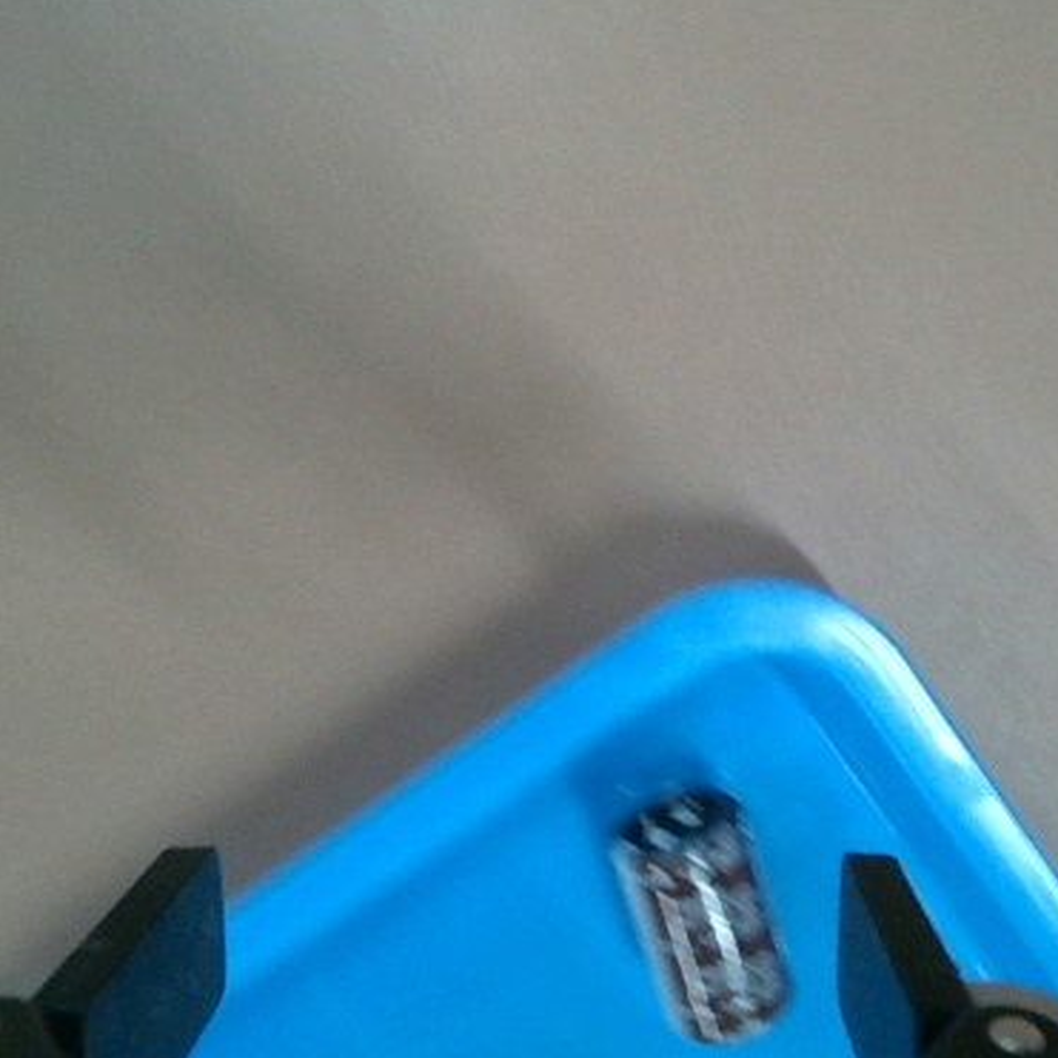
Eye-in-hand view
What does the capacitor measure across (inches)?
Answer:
1.1 in
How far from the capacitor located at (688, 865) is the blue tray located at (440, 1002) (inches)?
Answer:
3.2 in
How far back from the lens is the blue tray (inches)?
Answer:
10.4 in
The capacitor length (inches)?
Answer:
2.1 in
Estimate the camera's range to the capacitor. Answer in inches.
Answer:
9.1 in
